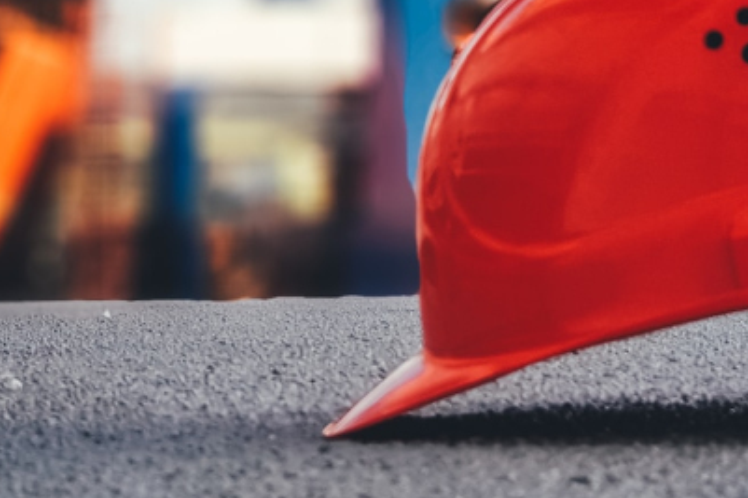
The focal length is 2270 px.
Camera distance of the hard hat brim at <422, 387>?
77.1 centimetres
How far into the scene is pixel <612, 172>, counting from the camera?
76.4 centimetres
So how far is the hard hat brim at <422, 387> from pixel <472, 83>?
10.5 centimetres
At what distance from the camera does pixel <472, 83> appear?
78.0 centimetres
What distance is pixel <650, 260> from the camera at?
76.2 centimetres
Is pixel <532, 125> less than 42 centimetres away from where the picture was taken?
Nope
